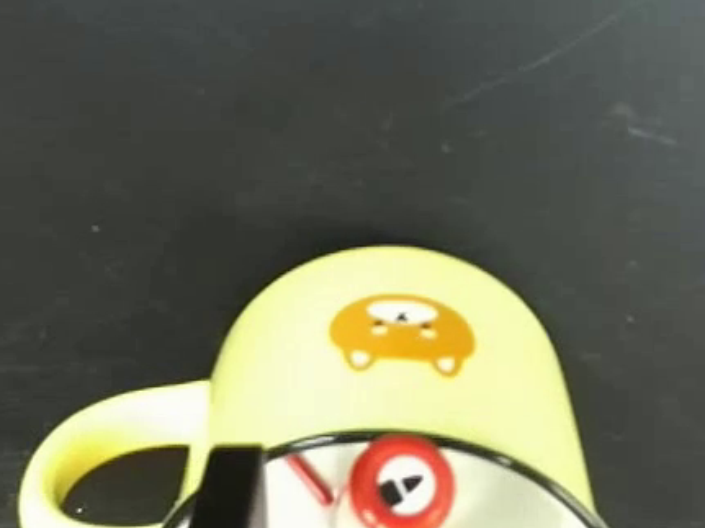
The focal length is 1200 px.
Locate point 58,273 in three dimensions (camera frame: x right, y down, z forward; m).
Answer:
(-0.071, 0.003, 0.293)

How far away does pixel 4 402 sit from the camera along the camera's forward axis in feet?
1.02

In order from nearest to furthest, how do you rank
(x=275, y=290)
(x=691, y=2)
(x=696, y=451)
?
(x=691, y=2)
(x=275, y=290)
(x=696, y=451)

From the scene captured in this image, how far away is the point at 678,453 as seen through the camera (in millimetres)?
313

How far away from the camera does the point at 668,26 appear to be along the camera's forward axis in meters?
0.26

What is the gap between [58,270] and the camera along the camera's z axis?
0.29m

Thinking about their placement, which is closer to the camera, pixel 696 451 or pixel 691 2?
pixel 691 2

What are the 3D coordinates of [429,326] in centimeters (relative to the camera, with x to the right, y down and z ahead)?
(1.6, 1.3, 24.8)

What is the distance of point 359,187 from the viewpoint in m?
0.28

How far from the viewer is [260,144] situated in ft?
0.90

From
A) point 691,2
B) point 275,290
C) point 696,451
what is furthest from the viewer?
point 696,451

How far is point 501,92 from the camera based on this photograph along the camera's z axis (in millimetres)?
267

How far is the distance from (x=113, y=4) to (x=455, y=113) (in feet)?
0.25

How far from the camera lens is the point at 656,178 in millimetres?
275

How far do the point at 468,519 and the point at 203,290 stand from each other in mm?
100

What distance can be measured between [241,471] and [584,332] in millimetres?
166

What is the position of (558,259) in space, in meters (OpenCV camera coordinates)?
(0.049, -0.001, 0.287)

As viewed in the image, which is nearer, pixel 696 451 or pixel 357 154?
pixel 357 154

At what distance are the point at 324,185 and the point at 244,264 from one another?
0.03 meters

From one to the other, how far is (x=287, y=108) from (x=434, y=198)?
0.130 feet

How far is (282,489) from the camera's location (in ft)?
0.73

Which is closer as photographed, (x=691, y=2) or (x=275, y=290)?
(x=691, y=2)

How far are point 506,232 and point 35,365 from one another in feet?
0.41
